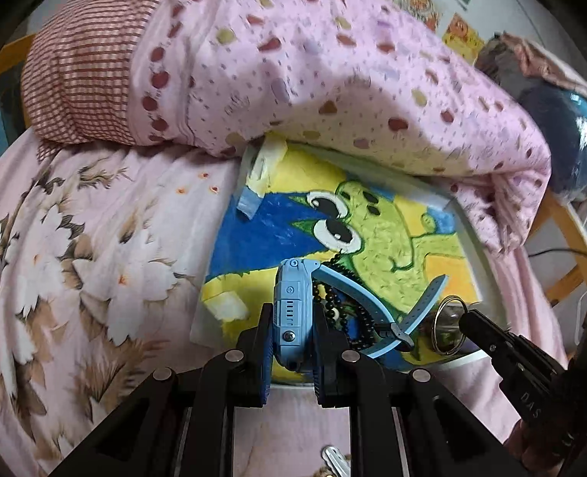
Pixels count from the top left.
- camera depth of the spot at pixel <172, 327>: 14.2 cm
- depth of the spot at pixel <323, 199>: 27.3 cm
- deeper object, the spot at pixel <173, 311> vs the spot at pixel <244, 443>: the spot at pixel <173, 311>
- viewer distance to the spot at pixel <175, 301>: 15.3 cm
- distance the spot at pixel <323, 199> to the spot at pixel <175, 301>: 19.4 cm
